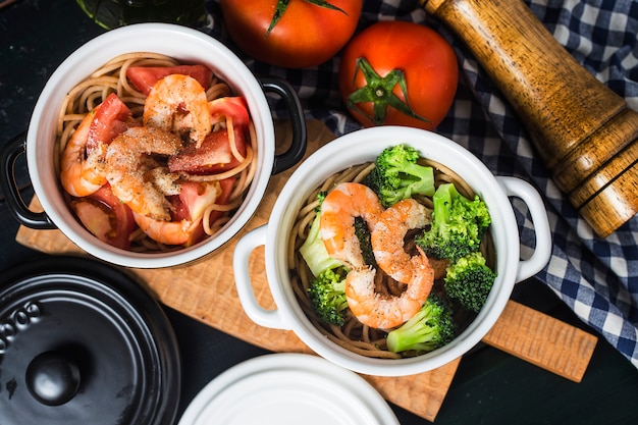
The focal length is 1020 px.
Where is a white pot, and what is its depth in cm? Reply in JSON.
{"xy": [362, 154], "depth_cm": 61.5}
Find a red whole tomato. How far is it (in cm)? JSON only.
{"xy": [399, 75], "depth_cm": 63.8}
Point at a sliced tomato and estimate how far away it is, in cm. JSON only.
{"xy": [159, 72], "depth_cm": 62.3}
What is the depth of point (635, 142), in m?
0.634
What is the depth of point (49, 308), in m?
0.683
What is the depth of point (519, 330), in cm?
67.0
